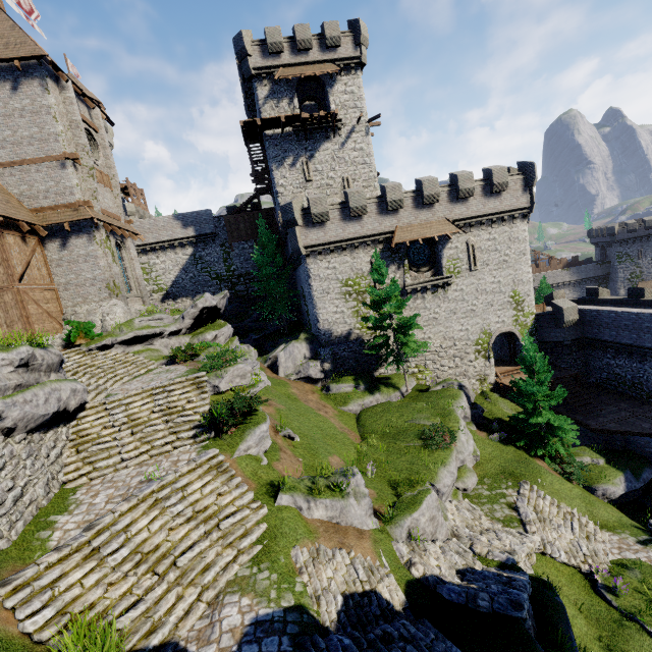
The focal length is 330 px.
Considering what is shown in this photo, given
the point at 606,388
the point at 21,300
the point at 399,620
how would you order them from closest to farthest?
1. the point at 399,620
2. the point at 21,300
3. the point at 606,388

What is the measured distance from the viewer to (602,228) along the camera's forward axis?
63.7 metres

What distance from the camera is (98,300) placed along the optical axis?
20.9 metres

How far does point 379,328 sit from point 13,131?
25738 millimetres

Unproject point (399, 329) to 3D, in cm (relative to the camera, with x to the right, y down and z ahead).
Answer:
(522, 25, 2305)

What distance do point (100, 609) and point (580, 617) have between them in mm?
16048

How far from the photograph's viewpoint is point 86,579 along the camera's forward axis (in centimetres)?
737

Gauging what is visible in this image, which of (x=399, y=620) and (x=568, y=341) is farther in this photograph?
(x=568, y=341)

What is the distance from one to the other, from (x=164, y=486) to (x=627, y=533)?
845 inches

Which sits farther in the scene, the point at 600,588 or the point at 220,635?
the point at 600,588

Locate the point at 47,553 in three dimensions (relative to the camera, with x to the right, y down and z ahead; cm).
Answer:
(-651, 532, 762)

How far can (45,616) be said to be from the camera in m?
6.44

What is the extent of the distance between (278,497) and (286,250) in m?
28.9

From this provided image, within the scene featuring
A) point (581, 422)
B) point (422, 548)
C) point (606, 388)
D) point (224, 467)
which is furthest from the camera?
point (606, 388)

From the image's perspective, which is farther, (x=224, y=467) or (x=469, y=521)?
(x=469, y=521)

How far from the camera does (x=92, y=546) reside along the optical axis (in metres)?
7.98

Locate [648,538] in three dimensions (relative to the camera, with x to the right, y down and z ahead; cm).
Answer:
(1562, 1029, 1580)

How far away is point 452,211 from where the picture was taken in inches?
1046

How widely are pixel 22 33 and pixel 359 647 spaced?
3319 cm

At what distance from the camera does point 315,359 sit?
85.9 feet

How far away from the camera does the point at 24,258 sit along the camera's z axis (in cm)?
1834

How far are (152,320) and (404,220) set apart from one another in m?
20.3

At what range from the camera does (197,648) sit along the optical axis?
22.2 ft
